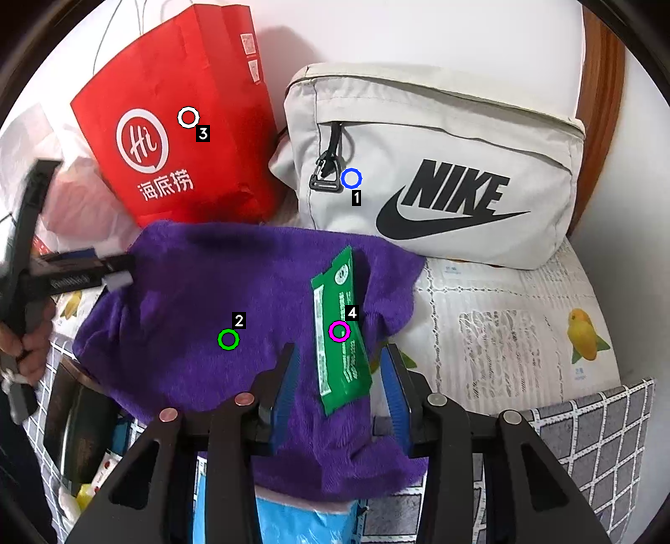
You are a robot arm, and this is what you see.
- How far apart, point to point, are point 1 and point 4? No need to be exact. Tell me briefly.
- I'd say 13 cm.
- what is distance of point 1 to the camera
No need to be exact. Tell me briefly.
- Point 1 sits about 21 cm away.
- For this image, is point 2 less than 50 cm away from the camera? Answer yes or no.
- yes
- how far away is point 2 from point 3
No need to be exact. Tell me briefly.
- About 21 cm, straight-line.
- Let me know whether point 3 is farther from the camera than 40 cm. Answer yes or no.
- no
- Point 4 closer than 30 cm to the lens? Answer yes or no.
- yes
